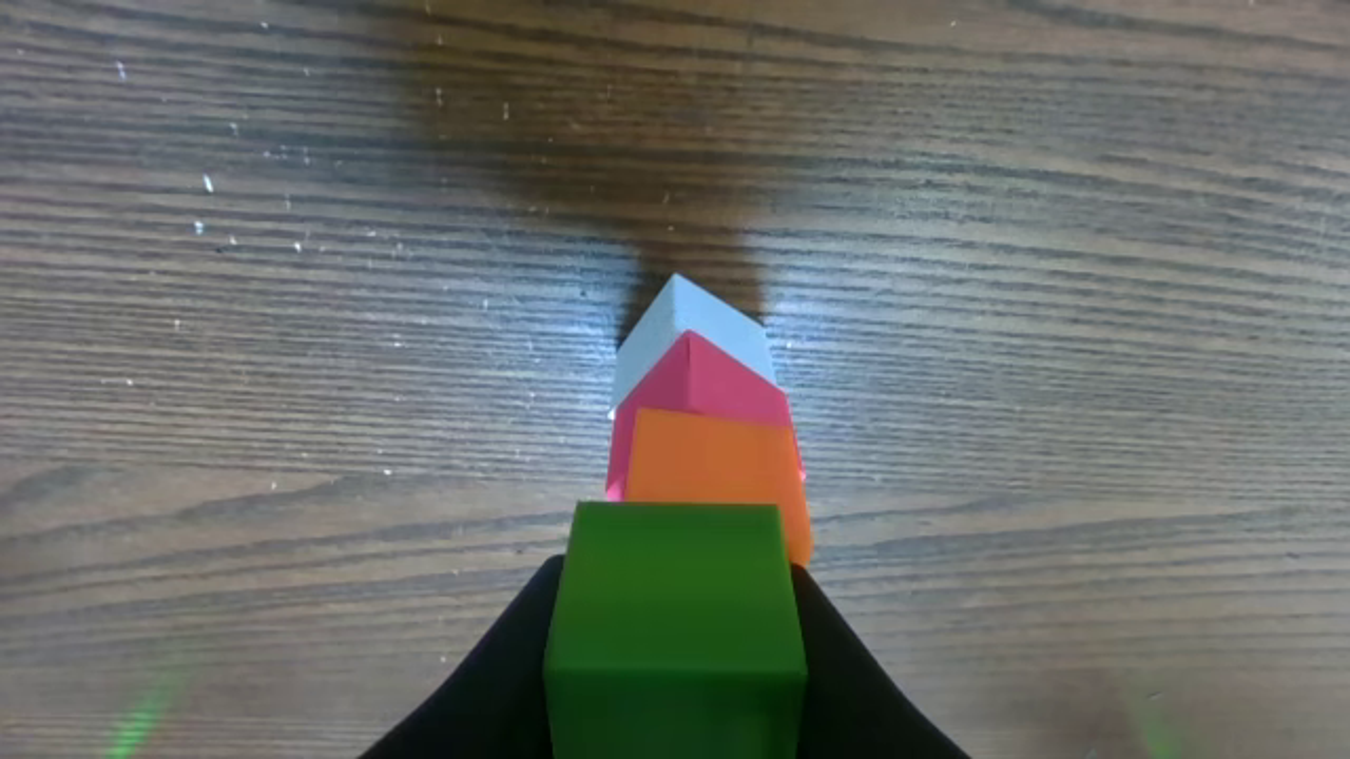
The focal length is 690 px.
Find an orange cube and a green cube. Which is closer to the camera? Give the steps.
Orange cube: at (709, 460), depth: about 10.3 cm
Green cube: at (678, 656), depth: about 7.1 cm
Comparison: 7.1 < 10.3
Closer: green cube
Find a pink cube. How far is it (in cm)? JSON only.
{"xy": [697, 382], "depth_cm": 11.9}
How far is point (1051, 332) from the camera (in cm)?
16.5
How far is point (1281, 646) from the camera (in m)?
0.233
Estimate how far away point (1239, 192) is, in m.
0.147
